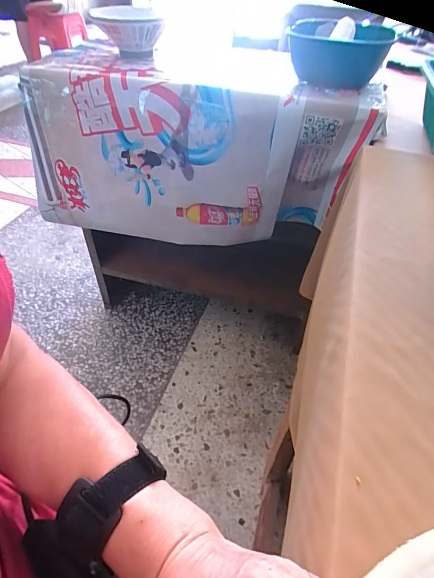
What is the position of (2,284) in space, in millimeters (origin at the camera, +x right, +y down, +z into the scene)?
(-130, -3, 216)

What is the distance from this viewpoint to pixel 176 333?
1.22m

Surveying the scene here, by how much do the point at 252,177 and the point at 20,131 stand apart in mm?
2191

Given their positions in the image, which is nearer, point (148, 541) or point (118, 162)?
point (148, 541)

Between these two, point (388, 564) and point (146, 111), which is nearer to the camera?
point (388, 564)

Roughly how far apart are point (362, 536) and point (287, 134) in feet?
2.18

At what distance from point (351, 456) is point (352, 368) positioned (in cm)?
6.9

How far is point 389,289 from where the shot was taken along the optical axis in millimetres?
341

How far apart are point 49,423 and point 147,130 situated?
665mm

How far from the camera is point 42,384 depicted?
24.0cm

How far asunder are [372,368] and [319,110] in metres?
0.56

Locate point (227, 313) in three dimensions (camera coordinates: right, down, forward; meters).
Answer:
(0.036, 0.089, 1.275)

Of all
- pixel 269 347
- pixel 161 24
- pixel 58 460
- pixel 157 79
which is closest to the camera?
pixel 58 460

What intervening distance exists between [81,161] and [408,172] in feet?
2.17

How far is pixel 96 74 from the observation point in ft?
2.38

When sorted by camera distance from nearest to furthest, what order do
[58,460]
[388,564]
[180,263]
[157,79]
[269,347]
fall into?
[388,564] < [58,460] < [157,79] < [180,263] < [269,347]

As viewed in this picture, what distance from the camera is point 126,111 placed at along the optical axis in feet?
2.45

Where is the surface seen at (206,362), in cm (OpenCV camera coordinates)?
(-3.2, 23.6, 113.8)

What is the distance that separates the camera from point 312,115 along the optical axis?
0.65 meters

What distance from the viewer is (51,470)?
0.22 metres

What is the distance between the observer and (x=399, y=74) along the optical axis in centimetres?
98.3

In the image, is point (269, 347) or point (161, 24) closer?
point (161, 24)

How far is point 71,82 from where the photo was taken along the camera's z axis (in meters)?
0.74
